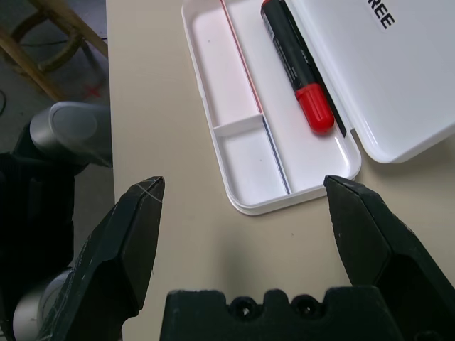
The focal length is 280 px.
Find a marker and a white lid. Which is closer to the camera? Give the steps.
Marker: pixel (310, 96), depth ≈ 18.9 cm
White lid: pixel (389, 76), depth ≈ 15.5 cm
Depths: 15.5 < 18.9
Answer: white lid
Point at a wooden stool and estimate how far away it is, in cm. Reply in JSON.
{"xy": [62, 12], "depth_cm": 93.1}
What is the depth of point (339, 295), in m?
0.061
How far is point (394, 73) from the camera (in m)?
0.151
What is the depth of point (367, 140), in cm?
16.7
